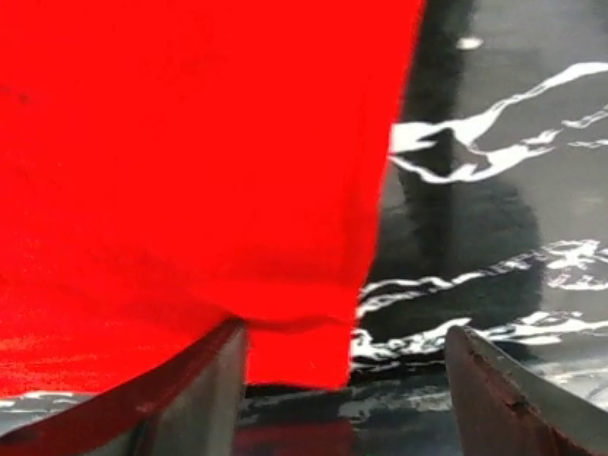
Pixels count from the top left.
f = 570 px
Seen from the camera, the spot at <545, 409> lies at a depth of 84 mm.
Checking the spot at <285, 43> against the spot at <168, 196>, the one with less depth is the spot at <285, 43>.
The spot at <238, 351> is at a depth of 138 mm.
The image puts the spot at <145, 357> at a depth of 159 mm.
The camera depth at the spot at <133, 320> is 143 mm.
The camera sees the spot at <383, 326> at a depth of 162 mm.
